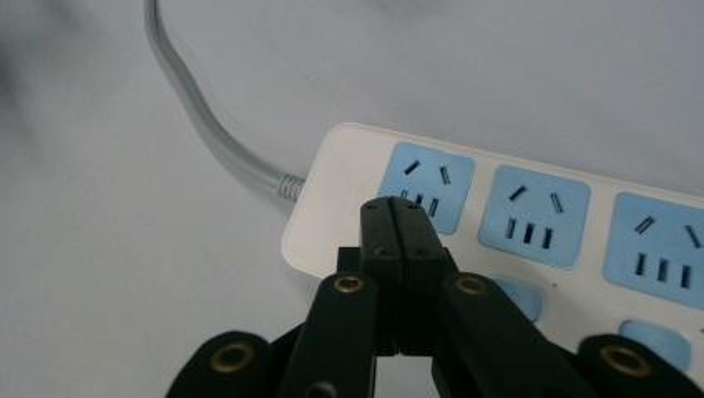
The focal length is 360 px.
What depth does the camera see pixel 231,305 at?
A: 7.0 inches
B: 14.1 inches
A

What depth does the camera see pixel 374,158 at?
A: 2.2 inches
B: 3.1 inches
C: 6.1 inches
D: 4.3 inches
C

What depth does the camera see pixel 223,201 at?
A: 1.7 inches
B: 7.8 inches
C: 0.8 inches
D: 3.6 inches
B

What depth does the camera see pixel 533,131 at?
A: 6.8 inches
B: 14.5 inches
A

